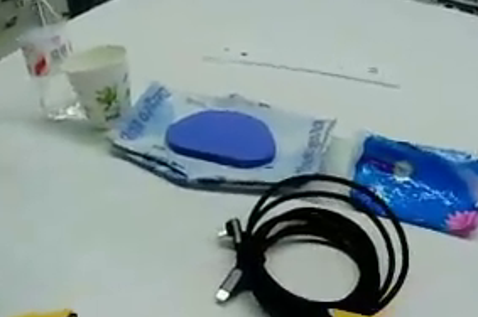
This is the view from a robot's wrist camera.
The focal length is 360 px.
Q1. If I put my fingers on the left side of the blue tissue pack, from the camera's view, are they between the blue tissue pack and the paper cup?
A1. yes

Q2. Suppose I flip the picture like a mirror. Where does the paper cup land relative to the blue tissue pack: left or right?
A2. right

